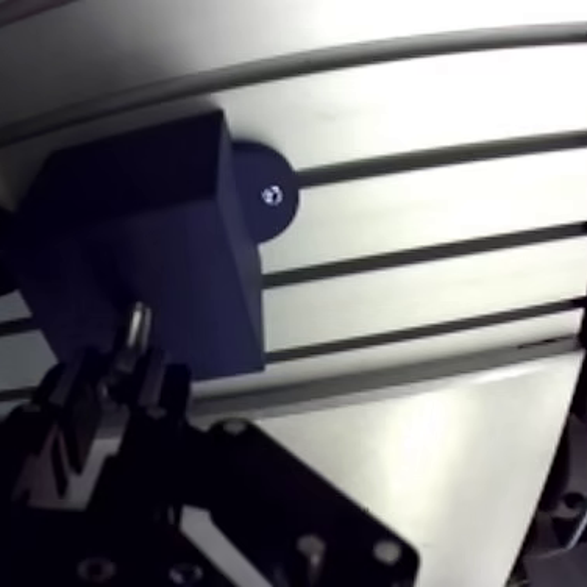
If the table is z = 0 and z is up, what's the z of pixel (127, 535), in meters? roughly 0.178 m
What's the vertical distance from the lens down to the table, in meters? roughly 0.223 m
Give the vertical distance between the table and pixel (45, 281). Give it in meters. roughly 0.070 m
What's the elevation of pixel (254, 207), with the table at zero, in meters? roughly 0.016 m
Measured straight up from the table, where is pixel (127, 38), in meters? roughly 0.000 m
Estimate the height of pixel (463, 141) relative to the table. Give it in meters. roughly 0.000 m
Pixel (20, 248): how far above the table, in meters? roughly 0.068 m
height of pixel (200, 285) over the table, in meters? roughly 0.070 m
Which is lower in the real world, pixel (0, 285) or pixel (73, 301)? pixel (0, 285)
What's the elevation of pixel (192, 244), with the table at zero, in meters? roughly 0.070 m
